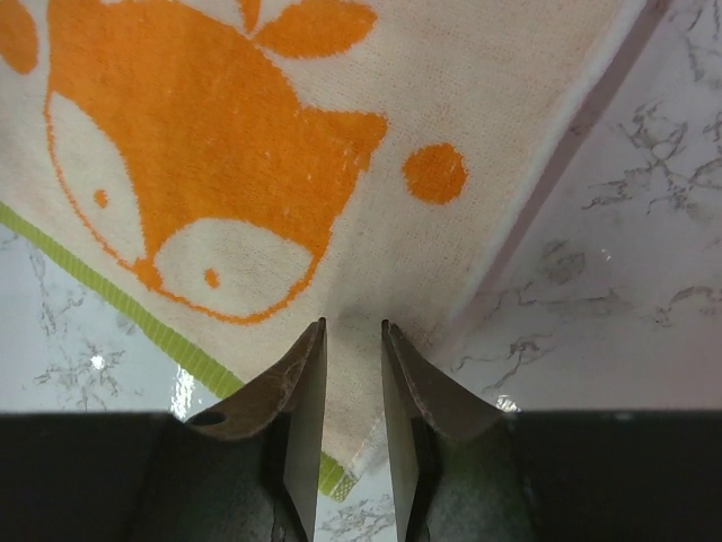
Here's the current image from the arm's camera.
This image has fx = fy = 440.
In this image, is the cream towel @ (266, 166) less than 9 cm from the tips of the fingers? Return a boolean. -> true
